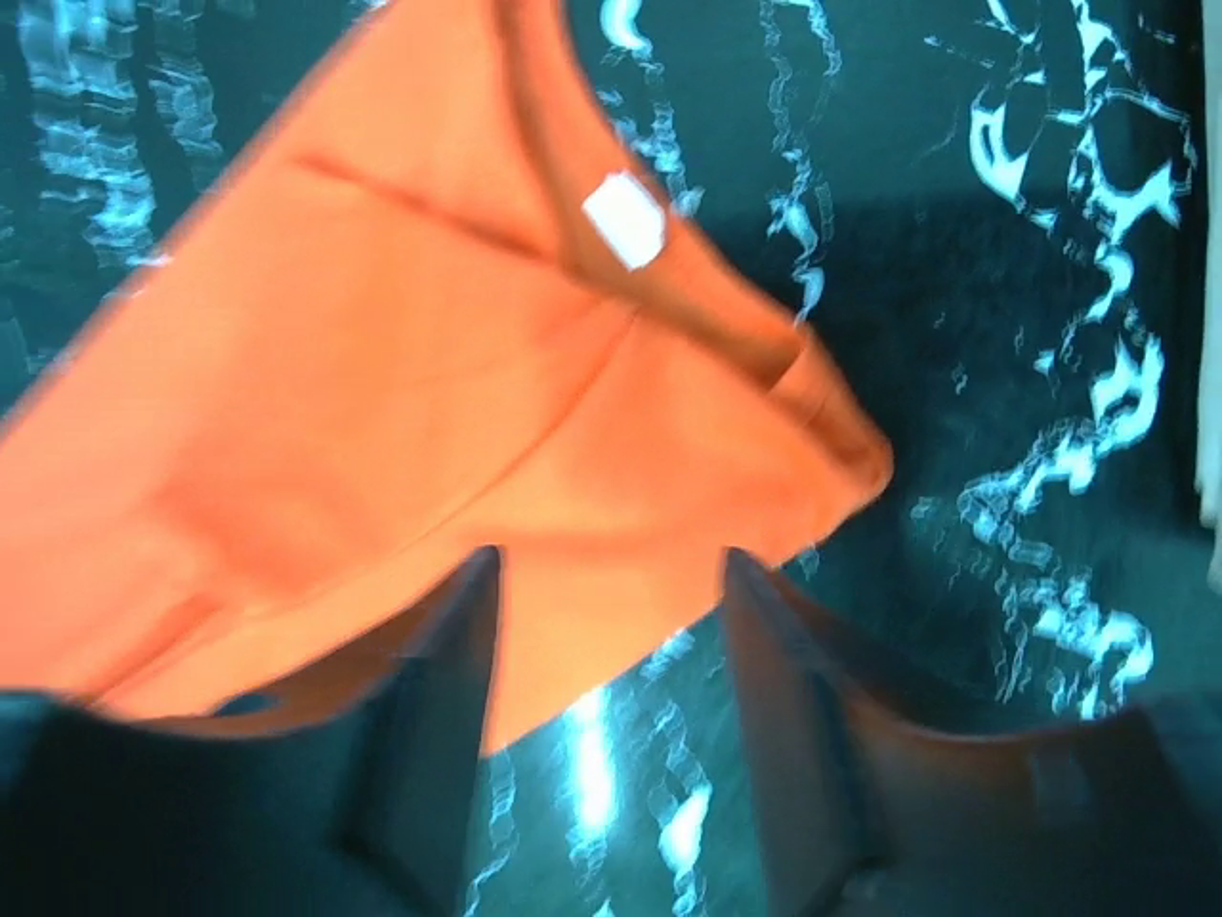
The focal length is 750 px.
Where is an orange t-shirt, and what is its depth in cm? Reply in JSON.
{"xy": [392, 358], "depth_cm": 25.5}
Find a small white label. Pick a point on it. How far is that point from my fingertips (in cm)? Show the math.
Where the fingertips would meet: pixel (609, 564), depth ≈ 14.9 cm
Small white label: pixel (621, 209), depth ≈ 23.0 cm
Forward = object depth - fingertip depth = 23.0 - 14.9 = 8.1 cm
Right of the fingertips ≈ 0.3 cm
Down from the fingertips ≈ -9.9 cm
Distance = √(forward² + right² + down²) = √(8.1² + 0.3² + (-9.9)²) = 12.8 cm
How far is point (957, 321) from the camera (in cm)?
21.0
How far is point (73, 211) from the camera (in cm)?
29.0
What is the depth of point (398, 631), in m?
0.100
